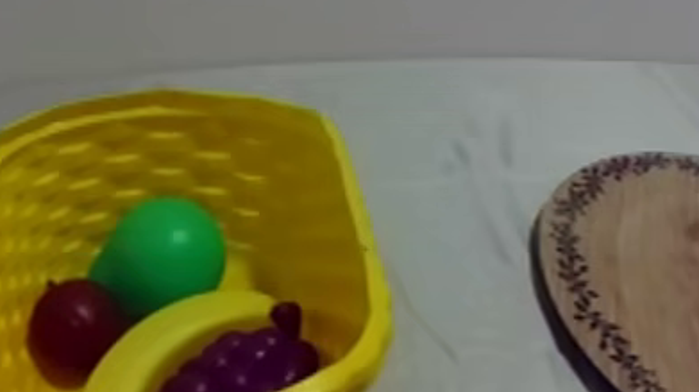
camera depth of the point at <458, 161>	53 cm
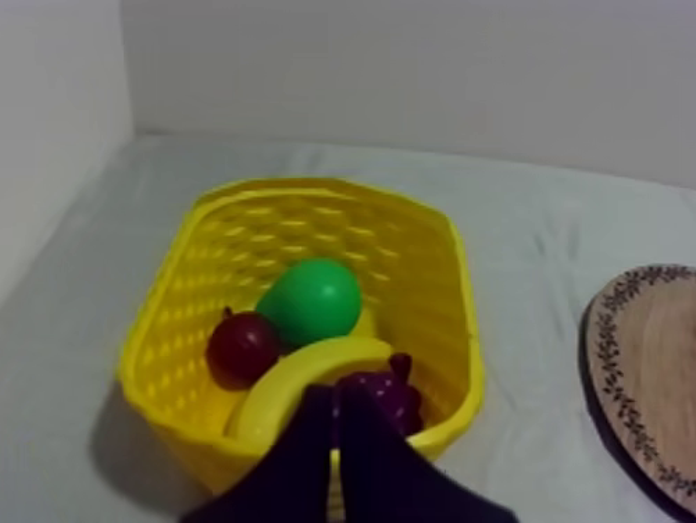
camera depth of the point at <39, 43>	44 cm
